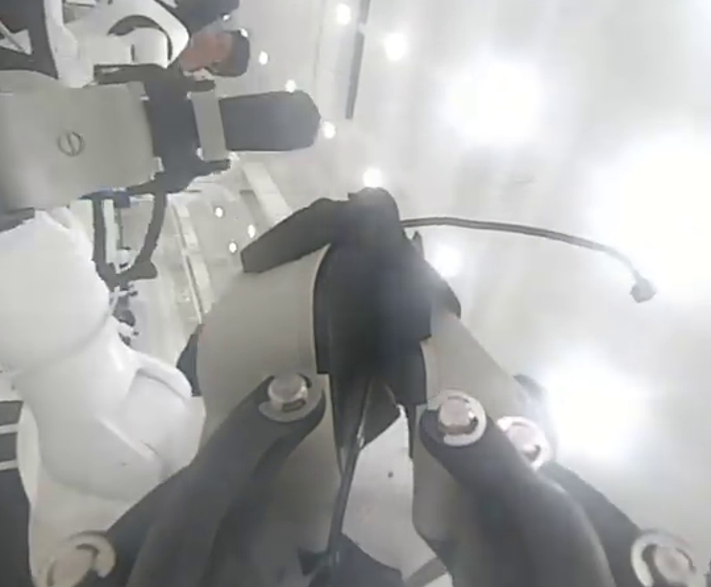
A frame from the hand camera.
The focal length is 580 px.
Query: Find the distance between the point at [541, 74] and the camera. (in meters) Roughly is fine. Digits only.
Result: 4.50
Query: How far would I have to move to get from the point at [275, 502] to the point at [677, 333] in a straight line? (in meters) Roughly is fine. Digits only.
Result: 4.46
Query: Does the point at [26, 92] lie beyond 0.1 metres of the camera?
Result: Yes
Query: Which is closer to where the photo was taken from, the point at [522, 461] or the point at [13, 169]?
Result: point at [522, 461]
